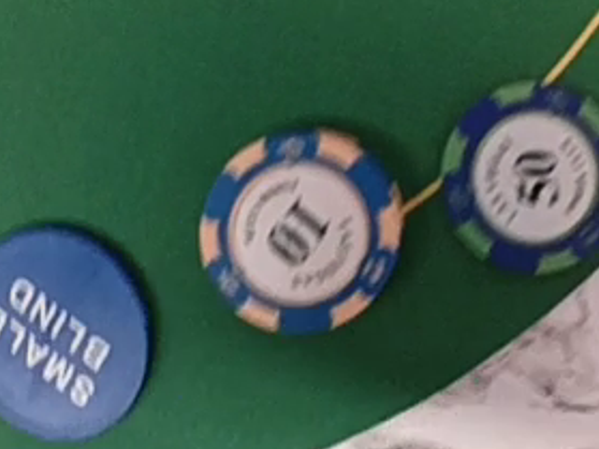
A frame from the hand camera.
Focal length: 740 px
How far into the scene is the blue small-blind button @ (59,336), counting from the camera in centimeters?
=> 16.0 cm.
how far between the surface at (471,312) and the blue small-blind button @ (59,336)
Report lengths in centimeters.
=> 9.1 cm.
what is distance of the surface at (230,61) to the camera
Report lengths in centimeters.
=> 15.7 cm.
Guess how far the surface at (80,106) is from the lens. Report lengths in centimeters.
=> 16.1 cm.
i need the depth for the surface at (400,211)
Report lengths in centimeters.
=> 14.9 cm.
Is the surface at (421,224) less than 12 cm out from the lens? (yes/no)
=> No.
